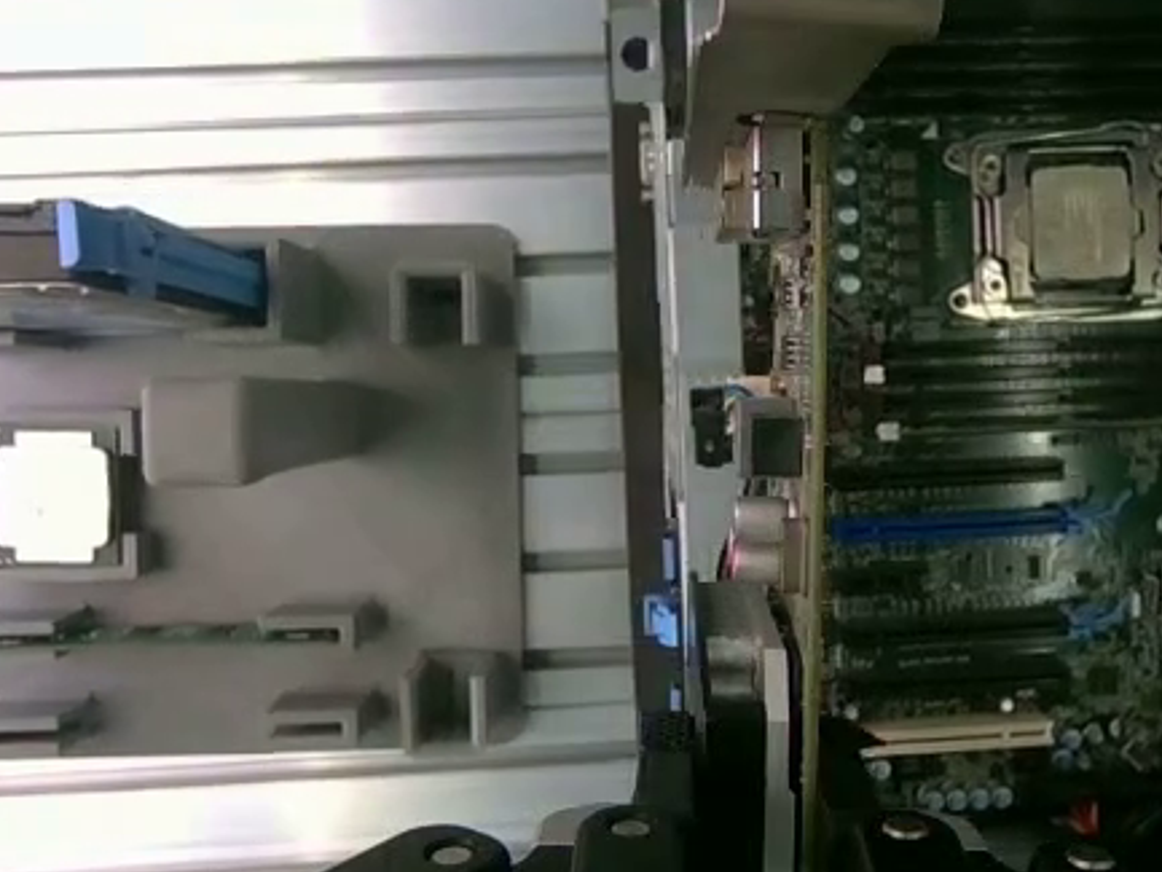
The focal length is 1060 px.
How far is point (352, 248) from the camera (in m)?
0.42
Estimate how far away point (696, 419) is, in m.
0.26
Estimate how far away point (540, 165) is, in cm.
42.5
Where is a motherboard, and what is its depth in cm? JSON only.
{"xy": [1082, 328], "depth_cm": 41.5}
